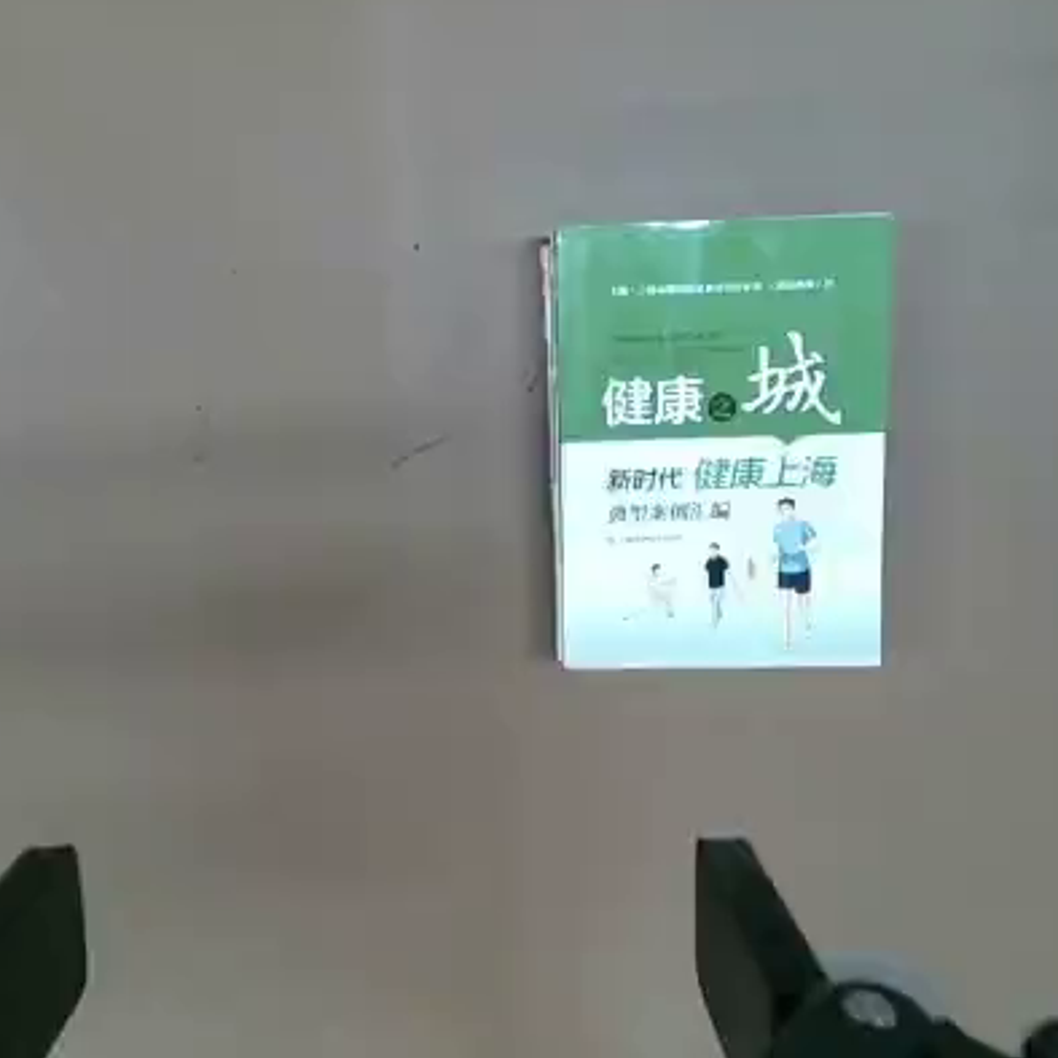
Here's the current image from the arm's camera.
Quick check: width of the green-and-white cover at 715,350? 17.5cm
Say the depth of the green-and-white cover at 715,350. 54.3cm
